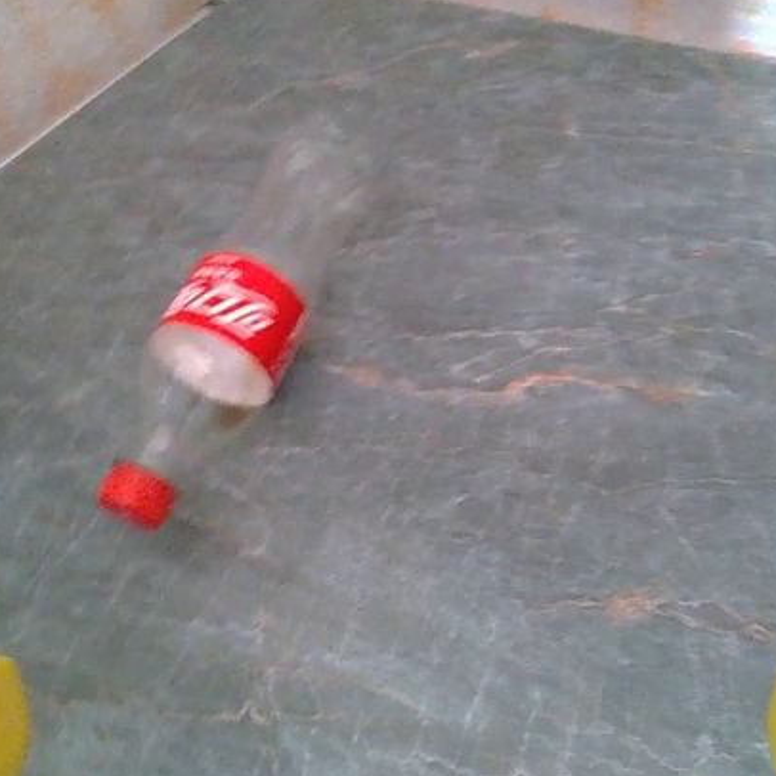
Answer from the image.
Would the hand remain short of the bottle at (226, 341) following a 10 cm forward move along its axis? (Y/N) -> Y
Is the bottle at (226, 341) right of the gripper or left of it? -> Left
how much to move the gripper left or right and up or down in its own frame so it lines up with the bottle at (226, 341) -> 7.6 cm to the left, 4.5 cm down
